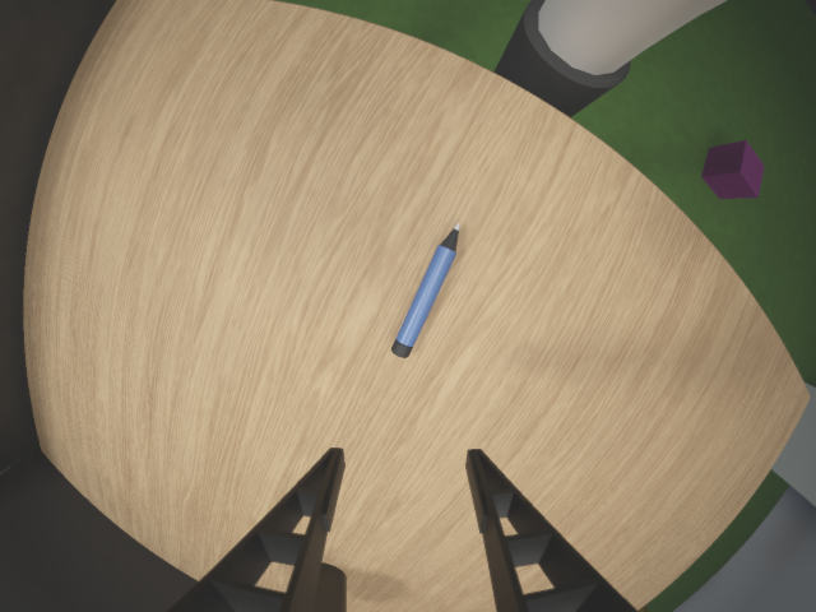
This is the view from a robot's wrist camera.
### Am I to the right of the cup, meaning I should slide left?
Yes

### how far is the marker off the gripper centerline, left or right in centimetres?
Right 1.3 cm

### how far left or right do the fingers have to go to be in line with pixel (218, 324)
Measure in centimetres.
Left 14.6 cm

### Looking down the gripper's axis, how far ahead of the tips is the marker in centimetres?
About 10.4 cm

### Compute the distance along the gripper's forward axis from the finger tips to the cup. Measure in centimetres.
About 6.9 cm

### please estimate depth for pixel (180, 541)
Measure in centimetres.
About 29.7 cm

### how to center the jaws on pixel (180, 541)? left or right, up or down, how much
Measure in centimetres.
Left 31.1 cm, down 30.0 cm

